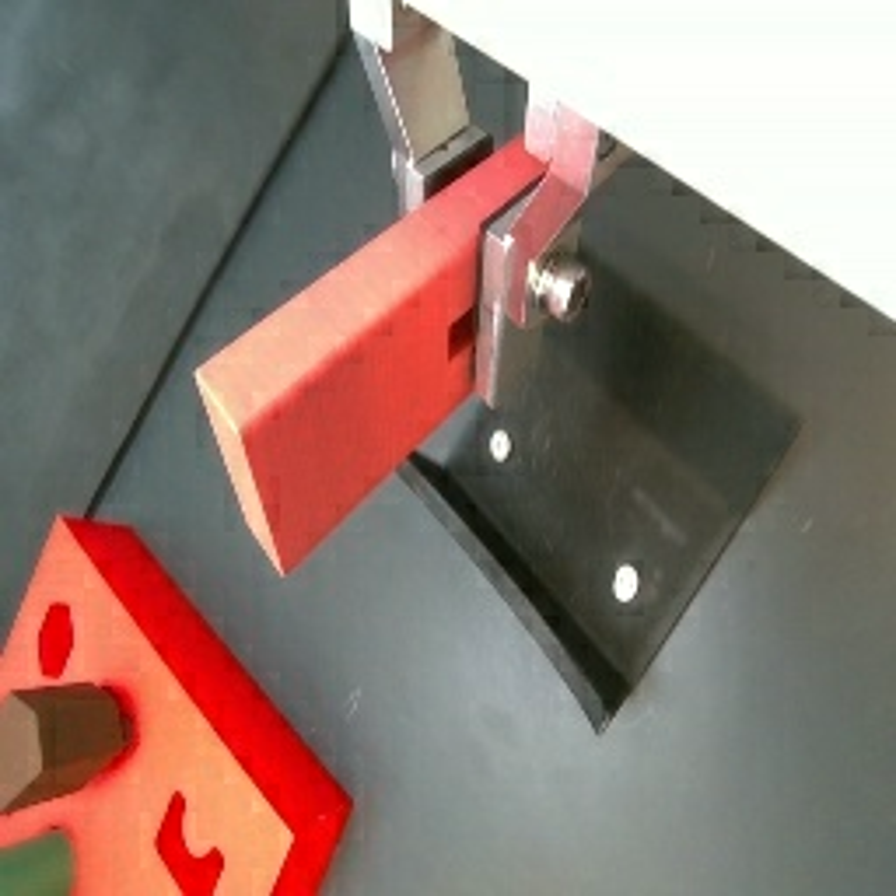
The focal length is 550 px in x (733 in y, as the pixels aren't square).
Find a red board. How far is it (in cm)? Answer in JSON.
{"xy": [320, 404], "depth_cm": 11.1}
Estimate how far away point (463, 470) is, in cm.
28.1
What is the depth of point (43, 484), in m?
0.39
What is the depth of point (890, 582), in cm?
20.7
